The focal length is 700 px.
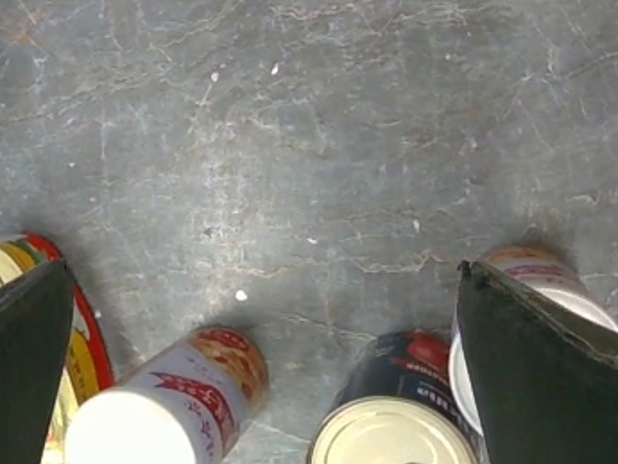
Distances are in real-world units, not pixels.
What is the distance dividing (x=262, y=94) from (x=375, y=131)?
69 millimetres

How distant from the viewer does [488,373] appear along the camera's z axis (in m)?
0.133

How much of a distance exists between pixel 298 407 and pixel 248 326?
0.184 feet

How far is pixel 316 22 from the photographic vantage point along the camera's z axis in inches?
15.33

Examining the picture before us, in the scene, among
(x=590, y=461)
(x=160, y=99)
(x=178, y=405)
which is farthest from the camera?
(x=160, y=99)

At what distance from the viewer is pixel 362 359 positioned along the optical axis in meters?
0.379

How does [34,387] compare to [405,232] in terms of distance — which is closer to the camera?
[34,387]

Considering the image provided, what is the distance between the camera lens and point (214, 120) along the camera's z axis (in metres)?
0.410

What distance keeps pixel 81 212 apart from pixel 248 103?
13.0cm

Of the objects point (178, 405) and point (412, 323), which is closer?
point (178, 405)

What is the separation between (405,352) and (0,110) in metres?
0.297

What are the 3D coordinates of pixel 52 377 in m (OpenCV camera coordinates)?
(-0.051, 0.029, 0.136)

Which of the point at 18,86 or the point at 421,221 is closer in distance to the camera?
the point at 421,221

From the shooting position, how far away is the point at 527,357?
11.4 cm

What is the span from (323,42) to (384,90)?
0.145 feet

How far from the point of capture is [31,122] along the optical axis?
437mm

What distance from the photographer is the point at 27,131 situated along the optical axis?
0.439 m

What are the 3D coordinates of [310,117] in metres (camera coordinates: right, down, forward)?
(0.001, -0.065, 0.397)

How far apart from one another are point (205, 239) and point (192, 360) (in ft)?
0.276

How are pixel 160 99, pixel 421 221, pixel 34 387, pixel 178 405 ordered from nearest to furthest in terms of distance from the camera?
pixel 34 387 → pixel 178 405 → pixel 421 221 → pixel 160 99

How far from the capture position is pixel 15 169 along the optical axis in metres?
0.444

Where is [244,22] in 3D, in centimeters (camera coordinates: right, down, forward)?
(-3.7, -12.1, 39.9)

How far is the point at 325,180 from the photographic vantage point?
0.399 meters
